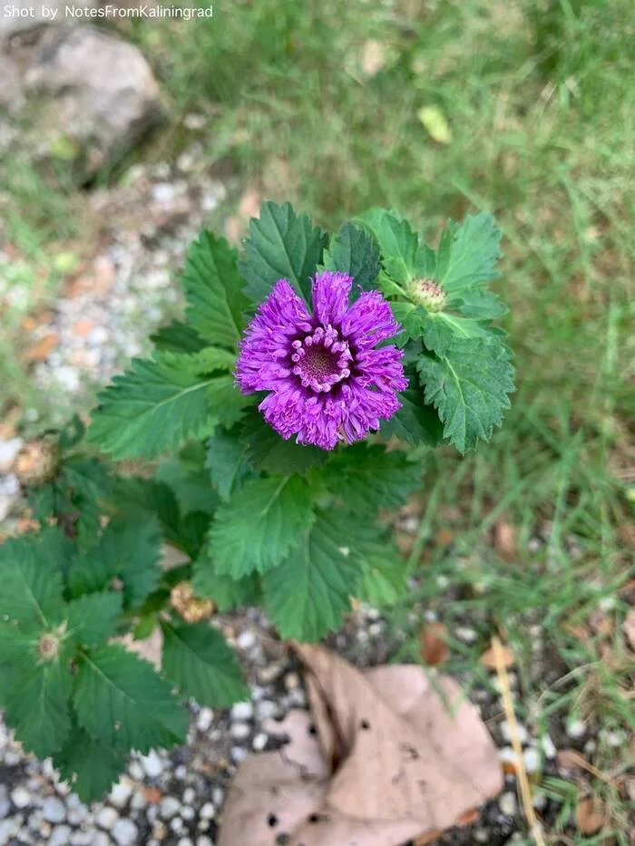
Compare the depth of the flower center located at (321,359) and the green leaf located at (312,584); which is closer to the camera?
the flower center

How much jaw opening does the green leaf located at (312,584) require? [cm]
approx. 2.5 cm

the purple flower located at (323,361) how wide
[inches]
approx. 1.5 in

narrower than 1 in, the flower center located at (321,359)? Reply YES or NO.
YES

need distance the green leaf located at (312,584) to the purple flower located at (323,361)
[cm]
approx. 9.4 cm

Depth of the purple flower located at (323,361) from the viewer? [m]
approx. 0.254 m

